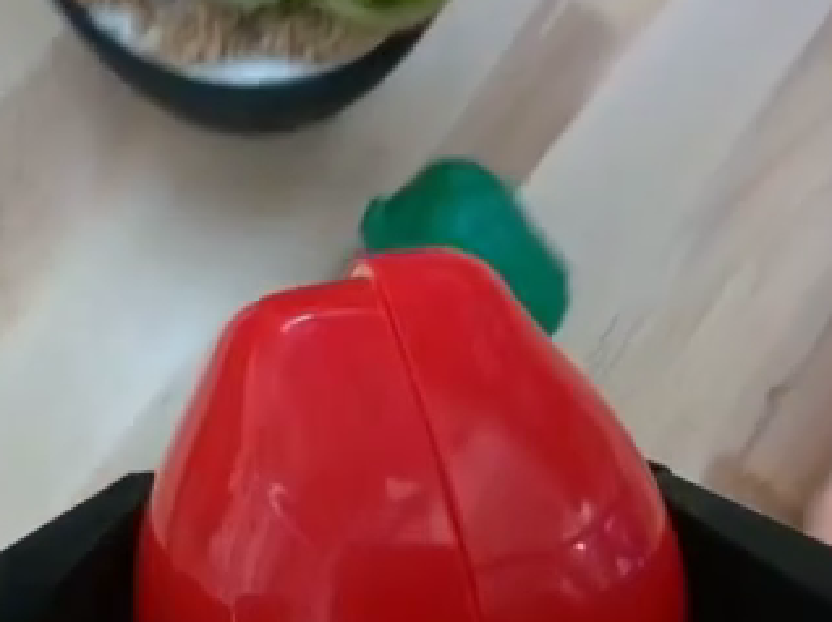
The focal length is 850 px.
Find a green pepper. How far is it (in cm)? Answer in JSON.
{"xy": [453, 210], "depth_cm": 20.1}
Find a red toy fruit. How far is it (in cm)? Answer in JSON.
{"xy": [414, 578], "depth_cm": 7.3}
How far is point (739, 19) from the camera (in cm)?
26.0
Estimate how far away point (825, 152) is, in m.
0.26
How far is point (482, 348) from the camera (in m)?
0.08
